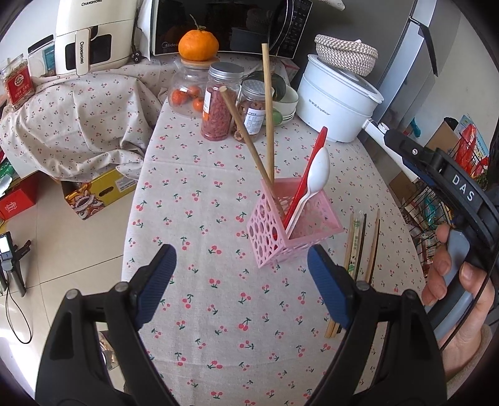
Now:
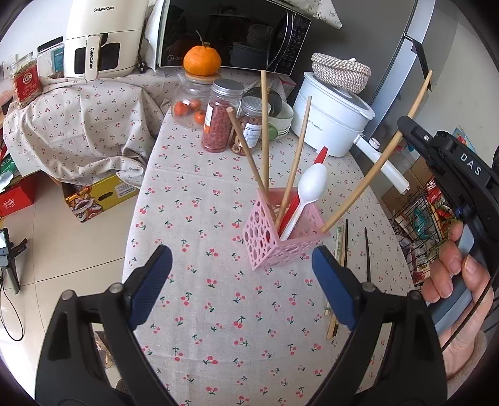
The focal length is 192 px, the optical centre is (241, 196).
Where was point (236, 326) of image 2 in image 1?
[241, 328]
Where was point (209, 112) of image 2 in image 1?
[207, 98]
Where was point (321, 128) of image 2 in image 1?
[327, 112]
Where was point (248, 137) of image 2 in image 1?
[251, 123]
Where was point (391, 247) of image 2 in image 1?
[402, 238]
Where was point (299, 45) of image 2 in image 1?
[301, 28]
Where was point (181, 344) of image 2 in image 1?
[183, 348]
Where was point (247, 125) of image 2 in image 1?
[249, 110]
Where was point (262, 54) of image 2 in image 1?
[262, 38]
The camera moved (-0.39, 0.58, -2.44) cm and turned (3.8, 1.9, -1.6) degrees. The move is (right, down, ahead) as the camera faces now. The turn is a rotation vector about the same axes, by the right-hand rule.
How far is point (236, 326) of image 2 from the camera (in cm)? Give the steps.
Match in image 1: (241, 328)
Lens distortion: too large to triangulate
Depth by eye ≈ 20.6 cm
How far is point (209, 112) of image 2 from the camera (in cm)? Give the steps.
Match in image 1: (207, 98)
Lens distortion: too large to triangulate
Depth by eye ≈ 32.6 cm
